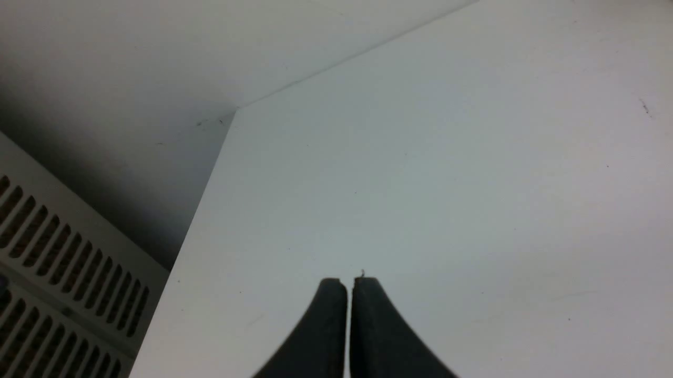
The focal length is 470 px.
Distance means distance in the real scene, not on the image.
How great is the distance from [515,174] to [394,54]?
0.825ft

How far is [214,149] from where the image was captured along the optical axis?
658 mm

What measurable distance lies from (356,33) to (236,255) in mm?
299

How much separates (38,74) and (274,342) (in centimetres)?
49.7

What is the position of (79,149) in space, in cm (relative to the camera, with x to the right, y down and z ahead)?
(-36.3, -6.3, 66.9)

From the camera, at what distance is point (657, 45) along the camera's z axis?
1.145ft

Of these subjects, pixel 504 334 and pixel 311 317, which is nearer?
pixel 311 317

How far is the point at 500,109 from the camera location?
372 millimetres

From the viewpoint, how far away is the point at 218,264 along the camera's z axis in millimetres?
385

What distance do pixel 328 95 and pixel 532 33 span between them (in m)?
0.208

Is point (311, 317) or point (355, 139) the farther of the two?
point (355, 139)

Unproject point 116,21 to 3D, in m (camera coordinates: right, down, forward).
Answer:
(-0.248, -0.195, 0.535)

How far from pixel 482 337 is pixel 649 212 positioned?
113mm

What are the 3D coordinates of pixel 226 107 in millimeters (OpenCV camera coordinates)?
(-144, -113, 611)

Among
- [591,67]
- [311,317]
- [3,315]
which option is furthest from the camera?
[3,315]

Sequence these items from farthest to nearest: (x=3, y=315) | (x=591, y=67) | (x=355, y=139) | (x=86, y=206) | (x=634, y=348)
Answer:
(x=86, y=206), (x=3, y=315), (x=355, y=139), (x=591, y=67), (x=634, y=348)

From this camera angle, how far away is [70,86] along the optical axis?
59.7cm

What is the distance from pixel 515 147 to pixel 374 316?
27.5 centimetres

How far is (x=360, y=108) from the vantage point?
46.6 centimetres

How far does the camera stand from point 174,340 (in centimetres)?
34.3

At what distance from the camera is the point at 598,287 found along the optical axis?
0.238 m

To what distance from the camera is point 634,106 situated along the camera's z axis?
31.6cm

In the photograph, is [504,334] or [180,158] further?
[180,158]
